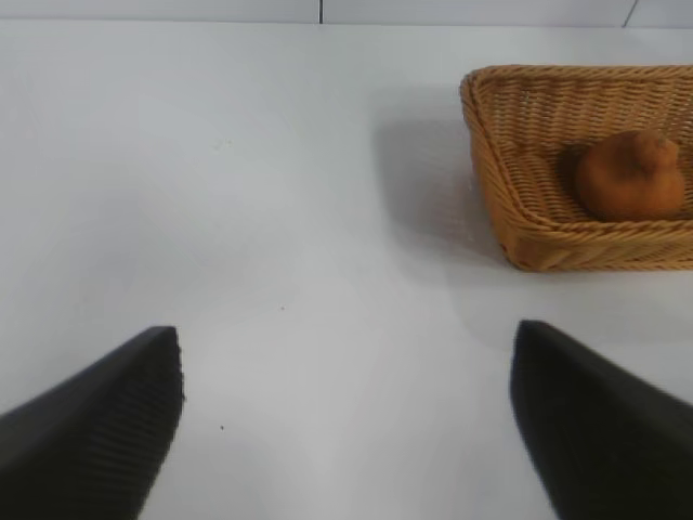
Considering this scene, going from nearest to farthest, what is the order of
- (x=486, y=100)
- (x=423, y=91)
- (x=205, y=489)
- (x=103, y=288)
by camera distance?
1. (x=205, y=489)
2. (x=103, y=288)
3. (x=486, y=100)
4. (x=423, y=91)

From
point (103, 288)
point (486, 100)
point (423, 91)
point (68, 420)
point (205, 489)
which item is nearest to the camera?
point (68, 420)

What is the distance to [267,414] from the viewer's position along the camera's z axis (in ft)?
1.25

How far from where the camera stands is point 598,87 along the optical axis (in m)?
0.52

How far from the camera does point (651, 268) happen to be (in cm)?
46.9

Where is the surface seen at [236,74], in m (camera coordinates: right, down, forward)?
(-0.126, -0.187, 0.614)

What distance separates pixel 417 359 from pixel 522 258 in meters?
0.12

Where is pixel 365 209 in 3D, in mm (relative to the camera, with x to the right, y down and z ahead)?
(12, -32, 502)

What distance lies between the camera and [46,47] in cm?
61.8

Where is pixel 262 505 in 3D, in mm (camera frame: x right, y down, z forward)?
(-55, 161, 349)

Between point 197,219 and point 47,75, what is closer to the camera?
point 197,219

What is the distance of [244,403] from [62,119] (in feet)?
1.15

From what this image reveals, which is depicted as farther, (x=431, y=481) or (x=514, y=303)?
(x=514, y=303)

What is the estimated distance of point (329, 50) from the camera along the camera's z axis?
0.65 meters

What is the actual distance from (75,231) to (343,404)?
26.4cm

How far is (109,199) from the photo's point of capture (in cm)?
48.8

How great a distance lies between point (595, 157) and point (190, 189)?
0.36 metres

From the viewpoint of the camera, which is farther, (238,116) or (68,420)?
(238,116)

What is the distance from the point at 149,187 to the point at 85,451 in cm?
44.7

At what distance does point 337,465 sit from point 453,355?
117 millimetres

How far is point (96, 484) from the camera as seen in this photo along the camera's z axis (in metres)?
0.09

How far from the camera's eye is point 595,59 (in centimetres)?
69.1

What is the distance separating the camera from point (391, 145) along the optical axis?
558 mm
